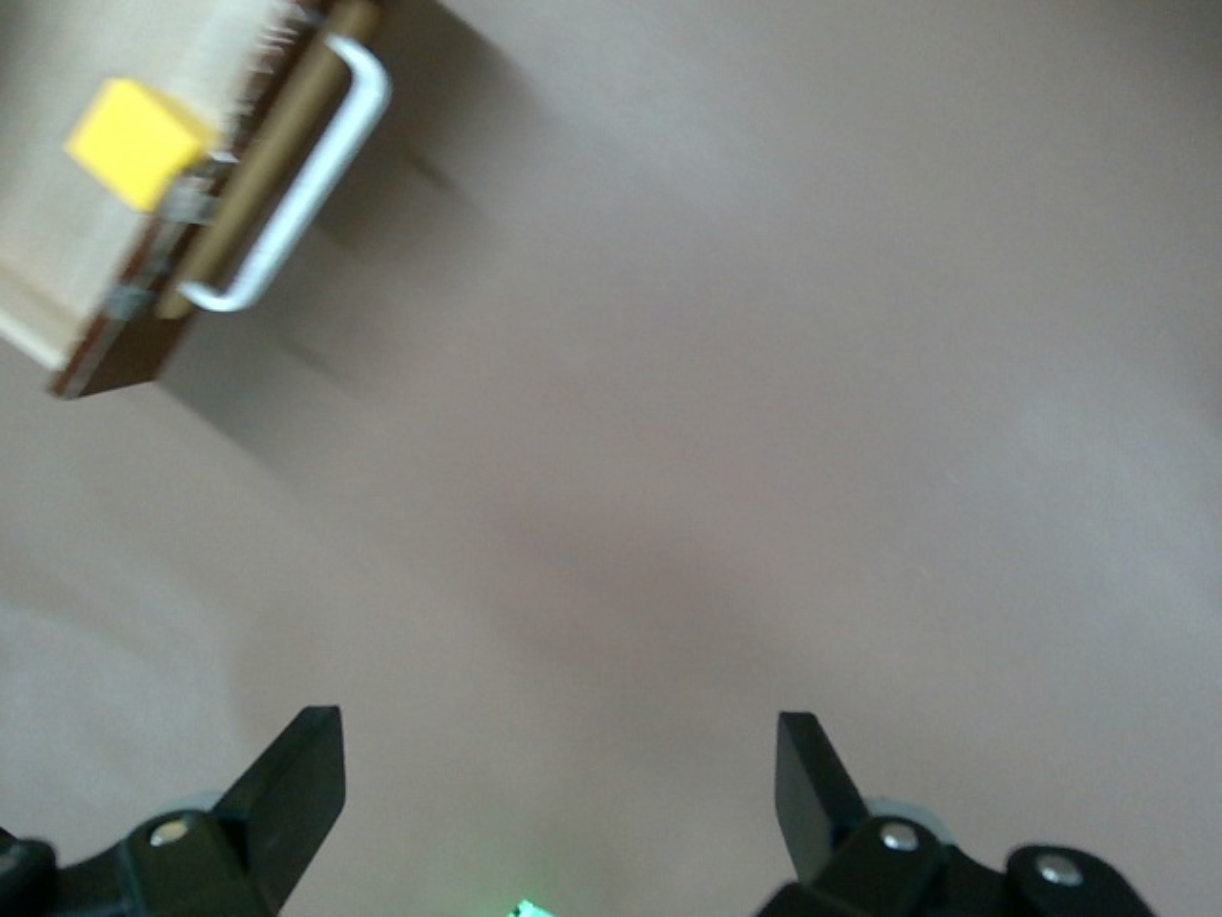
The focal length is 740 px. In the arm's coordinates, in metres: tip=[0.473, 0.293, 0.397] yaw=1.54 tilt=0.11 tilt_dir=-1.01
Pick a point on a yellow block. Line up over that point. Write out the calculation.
Yellow block: at (138, 144)
Going straight down, the gripper lands at: (645, 446)
Error right in the image ≈ -0.259 m
Error up in the image ≈ 0.186 m
Image right, in the arm's axes = (cos(yaw), sin(yaw)) = (cos(1.54), sin(1.54)) = (0.031, 1.000)
Image up, in the arm's axes = (-sin(yaw), cos(yaw)) = (-1.000, 0.031)
Move = error right × image right + error up × image up = -0.259 × (0.031, 1.000) + 0.186 × (-1.000, 0.031) = (-0.194, -0.253) m
Target = tip + move = (0.473, 0.293) + (-0.194, -0.253) = (0.279, 0.040) m
Length of the move = √((-0.194)² + (-0.253)²) = 0.319 m
Lined up to begin with (within 0.02 m)? 0.319 ≥ 0.02, so no
